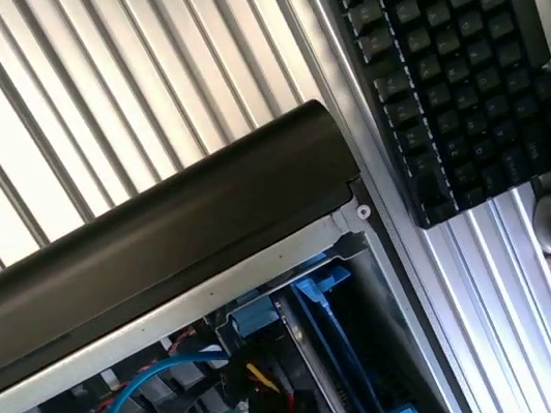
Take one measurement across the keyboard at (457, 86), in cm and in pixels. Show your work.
Actual span: about 12.5 cm
Opposite edges: (375, 114), (549, 55)
Apparent span = sqrt((549 - 375)^2 + (114 - 55)^2) = 184 px
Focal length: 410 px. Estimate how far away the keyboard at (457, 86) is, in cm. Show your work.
Depth = focal length * actual span / apparent span = 410 * 12.5 / 184 = 27.9 cm
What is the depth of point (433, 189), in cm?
29.4
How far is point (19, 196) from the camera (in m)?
0.304
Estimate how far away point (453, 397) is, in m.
0.164
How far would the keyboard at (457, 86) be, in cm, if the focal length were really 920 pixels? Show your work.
Depth = focal length * actual span / apparent span = 920 * 12.5 / 184 = 62.5 cm
